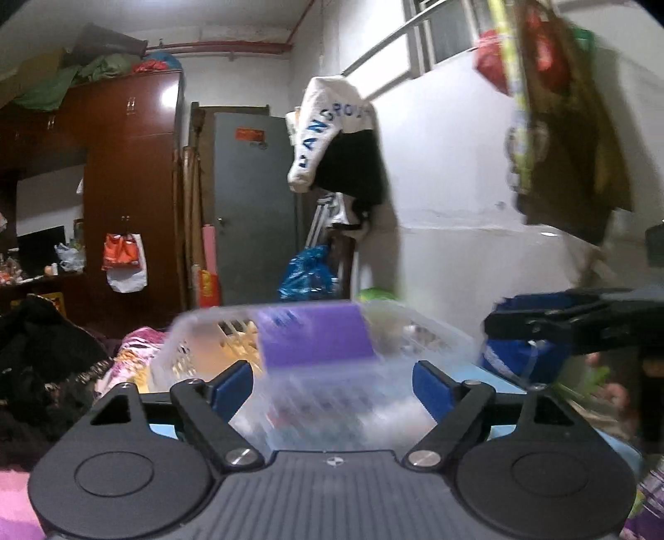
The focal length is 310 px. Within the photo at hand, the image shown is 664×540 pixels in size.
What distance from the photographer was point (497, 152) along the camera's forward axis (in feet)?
2.657

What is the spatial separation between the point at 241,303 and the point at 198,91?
2124mm

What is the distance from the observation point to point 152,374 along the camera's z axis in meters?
0.197

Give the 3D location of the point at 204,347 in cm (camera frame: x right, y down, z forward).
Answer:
(-14.6, 5.8, 33.0)

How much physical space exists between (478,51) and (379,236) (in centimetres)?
102.9

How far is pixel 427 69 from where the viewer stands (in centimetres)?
104.2

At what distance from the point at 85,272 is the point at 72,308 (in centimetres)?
31.9

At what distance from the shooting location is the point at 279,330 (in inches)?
12.27

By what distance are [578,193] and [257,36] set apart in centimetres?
324.3

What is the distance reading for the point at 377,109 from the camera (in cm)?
136.1

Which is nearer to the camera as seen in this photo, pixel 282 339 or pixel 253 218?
pixel 282 339

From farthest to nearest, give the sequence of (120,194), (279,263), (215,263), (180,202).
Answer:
(279,263), (215,263), (180,202), (120,194)

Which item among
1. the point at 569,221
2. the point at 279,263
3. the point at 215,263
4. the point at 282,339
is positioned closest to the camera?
the point at 282,339

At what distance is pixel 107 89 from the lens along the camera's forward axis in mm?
1534

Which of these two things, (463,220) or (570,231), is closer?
(570,231)

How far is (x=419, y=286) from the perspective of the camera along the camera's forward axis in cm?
126.8

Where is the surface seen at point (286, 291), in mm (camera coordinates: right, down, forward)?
(-241, -27, 1628)

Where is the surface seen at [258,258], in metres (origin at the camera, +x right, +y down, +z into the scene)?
(-0.653, -0.332, 2.680)

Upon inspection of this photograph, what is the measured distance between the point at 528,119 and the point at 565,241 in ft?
1.219

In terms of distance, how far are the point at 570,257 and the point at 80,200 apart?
332.8 centimetres

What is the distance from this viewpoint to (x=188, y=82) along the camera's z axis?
2.234 metres

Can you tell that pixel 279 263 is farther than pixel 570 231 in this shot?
Yes

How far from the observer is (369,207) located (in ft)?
4.877
